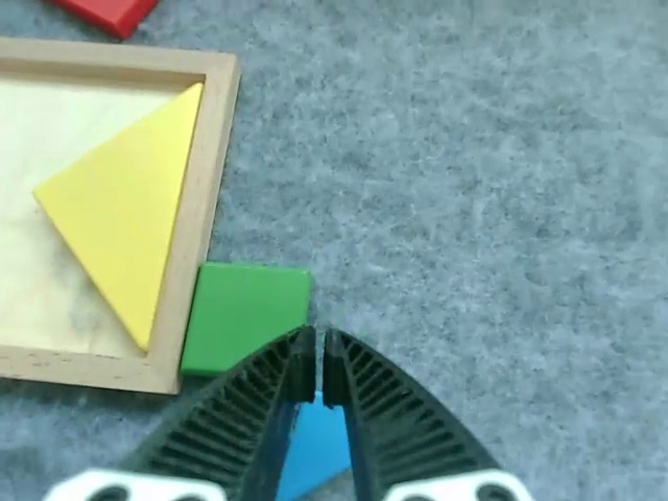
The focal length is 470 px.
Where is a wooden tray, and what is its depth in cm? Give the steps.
Position in the image: (70, 94)
Opposite edges: (94, 385), (120, 46)
Size in pixels = sqrt((120 - 94)^2 + (385 - 46)^2) = 340 px
Physical size: about 12.1 cm
Depth = focal length * physical size / size in pixels = 470 * 12.1 / 340 = 16.7 cm
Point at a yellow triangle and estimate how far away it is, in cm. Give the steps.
Position in the image: (112, 204)
Opposite edges: (35, 188), (174, 217)
Size in pixels = sqrt((174 - 35)^2 + (217 - 188)^2) = 142 px
Physical size: about 4.7 cm
Depth = focal length * physical size / size in pixels = 470 * 4.7 / 142 = 15.6 cm
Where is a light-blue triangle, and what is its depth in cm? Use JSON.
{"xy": [318, 454], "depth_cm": 13.4}
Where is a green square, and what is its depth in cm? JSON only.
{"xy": [246, 305], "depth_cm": 14.6}
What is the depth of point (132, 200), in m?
0.156
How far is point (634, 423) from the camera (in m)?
0.143
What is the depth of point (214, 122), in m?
0.167
